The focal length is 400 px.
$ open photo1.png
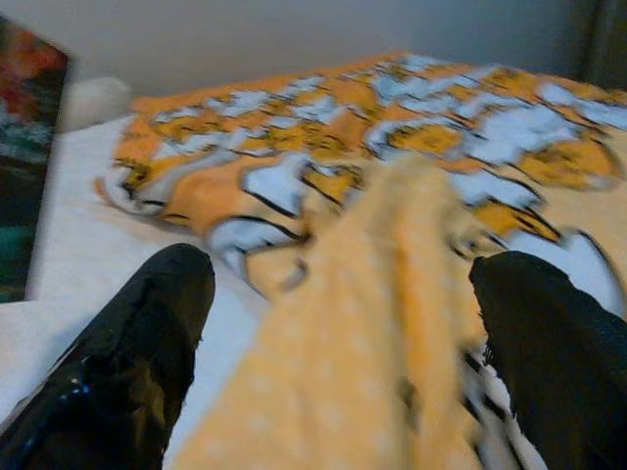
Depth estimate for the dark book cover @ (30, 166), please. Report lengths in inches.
Depth: 11.4 inches.
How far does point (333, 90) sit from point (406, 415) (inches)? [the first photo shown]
They're about 32.3 inches apart.
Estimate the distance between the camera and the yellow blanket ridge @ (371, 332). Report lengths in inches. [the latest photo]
About 9.2 inches.
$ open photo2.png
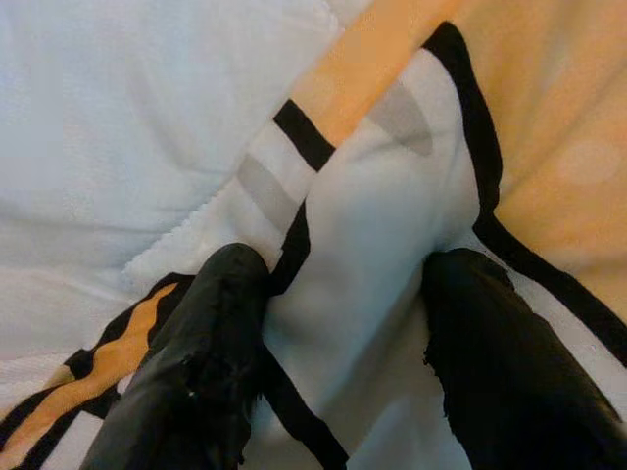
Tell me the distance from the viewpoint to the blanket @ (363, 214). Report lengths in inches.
Roughly 3.2 inches.
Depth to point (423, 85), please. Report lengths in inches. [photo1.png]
Approximately 33.1 inches.
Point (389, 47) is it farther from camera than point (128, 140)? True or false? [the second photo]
false
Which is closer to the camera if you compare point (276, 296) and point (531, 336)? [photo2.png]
Point (531, 336) is in front.
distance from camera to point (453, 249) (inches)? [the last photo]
Estimated at 3.6 inches.
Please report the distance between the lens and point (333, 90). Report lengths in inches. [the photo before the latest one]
I'd say 35.8 inches.
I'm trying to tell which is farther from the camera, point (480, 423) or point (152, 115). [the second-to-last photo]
Point (152, 115) is the farther one.
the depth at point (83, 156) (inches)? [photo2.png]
Roughly 4.3 inches from the viewpoint.
